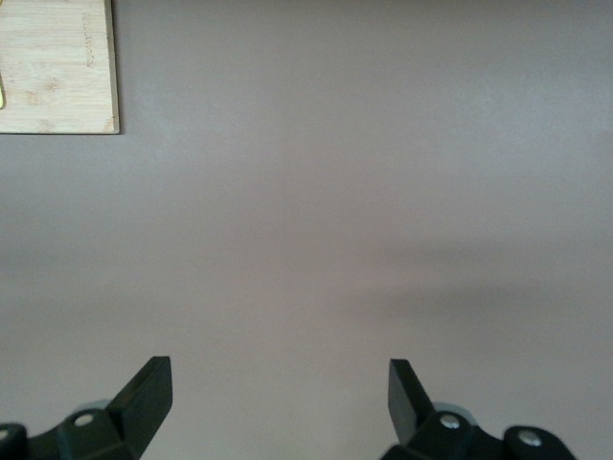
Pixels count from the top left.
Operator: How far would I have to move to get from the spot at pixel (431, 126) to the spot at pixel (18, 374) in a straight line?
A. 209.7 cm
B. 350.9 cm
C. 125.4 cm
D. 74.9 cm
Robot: D. 74.9 cm
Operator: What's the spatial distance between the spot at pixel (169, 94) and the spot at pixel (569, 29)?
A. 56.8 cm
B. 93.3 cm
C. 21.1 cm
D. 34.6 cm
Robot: A. 56.8 cm
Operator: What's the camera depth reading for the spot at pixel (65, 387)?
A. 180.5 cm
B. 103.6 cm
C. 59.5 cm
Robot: C. 59.5 cm
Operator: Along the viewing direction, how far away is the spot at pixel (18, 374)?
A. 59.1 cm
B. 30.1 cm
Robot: A. 59.1 cm
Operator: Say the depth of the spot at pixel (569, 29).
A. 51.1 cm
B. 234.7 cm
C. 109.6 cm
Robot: A. 51.1 cm
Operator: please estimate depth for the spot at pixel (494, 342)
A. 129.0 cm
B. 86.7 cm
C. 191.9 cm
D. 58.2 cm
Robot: D. 58.2 cm
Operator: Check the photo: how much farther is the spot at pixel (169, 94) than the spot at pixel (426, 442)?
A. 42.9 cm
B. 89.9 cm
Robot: A. 42.9 cm
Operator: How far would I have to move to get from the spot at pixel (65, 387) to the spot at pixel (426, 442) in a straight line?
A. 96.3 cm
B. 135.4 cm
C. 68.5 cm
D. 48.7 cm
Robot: C. 68.5 cm
